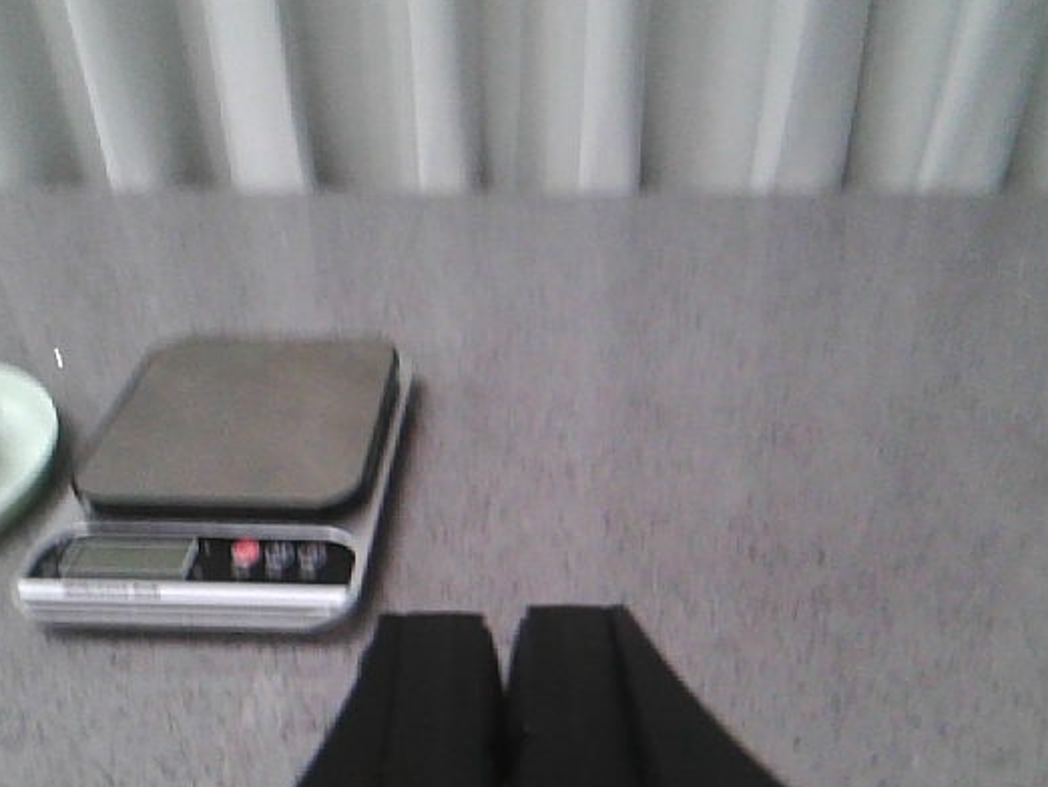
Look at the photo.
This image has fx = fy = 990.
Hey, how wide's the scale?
Approximately 14.2cm.
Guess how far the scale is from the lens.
Approximately 44.9cm.
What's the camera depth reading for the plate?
Approximately 54.7cm.
